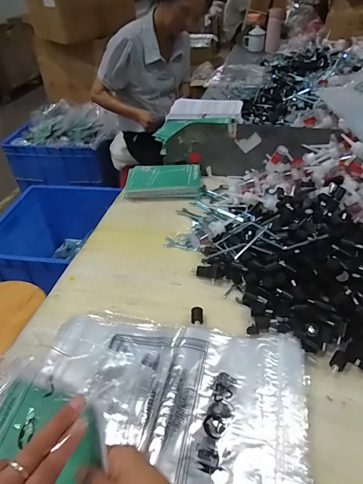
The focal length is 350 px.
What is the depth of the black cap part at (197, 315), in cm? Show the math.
Opposite edges: (197, 306), (197, 323)
Real size ≈ 2.7 cm
Size in pixels = 323 - 306 = 17 px
Distance from the camera = focal length × real size / size in pixels = 350 × 2.7 / 17 = 55.6 cm
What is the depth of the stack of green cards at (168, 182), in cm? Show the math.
Opposite edges: (124, 185), (202, 183)
Real size ≈ 19.8 cm
Size in pixels = √((202 - 124)² + (185 - 183)²) = 78 px
Distance from the camera = focal length × real size / size in pixels = 350 × 19.8 / 78 = 88.8 cm
